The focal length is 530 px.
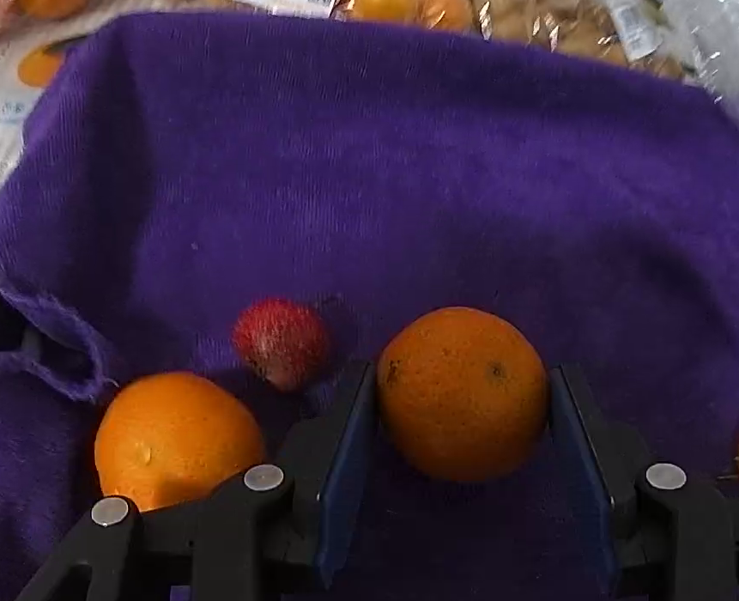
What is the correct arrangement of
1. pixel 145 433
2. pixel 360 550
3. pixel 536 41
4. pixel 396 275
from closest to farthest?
pixel 145 433, pixel 360 550, pixel 396 275, pixel 536 41

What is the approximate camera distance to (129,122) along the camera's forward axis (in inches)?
6.23

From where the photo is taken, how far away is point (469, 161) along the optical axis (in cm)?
19.2

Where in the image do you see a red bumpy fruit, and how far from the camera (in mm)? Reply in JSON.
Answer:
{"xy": [281, 344], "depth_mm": 128}

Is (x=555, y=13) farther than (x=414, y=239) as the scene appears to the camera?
Yes

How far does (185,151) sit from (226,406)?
0.099 meters

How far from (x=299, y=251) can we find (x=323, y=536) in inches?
3.95

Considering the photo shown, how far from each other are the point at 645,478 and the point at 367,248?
11.2 cm

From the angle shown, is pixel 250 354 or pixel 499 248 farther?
pixel 499 248

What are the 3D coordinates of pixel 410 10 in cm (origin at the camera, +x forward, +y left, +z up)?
(20.8, -1.4, 12.7)

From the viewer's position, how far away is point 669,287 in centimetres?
17.4

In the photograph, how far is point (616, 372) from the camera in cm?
15.5

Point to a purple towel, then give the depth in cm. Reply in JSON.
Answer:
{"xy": [386, 179], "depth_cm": 18.1}

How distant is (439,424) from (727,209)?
190 mm

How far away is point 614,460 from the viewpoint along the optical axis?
0.262 feet

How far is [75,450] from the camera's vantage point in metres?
0.108

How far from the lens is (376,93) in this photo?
185 millimetres

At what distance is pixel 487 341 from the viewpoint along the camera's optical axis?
0.370 feet

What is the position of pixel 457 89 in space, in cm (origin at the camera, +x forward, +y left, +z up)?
(18.8, -3.2, 8.0)
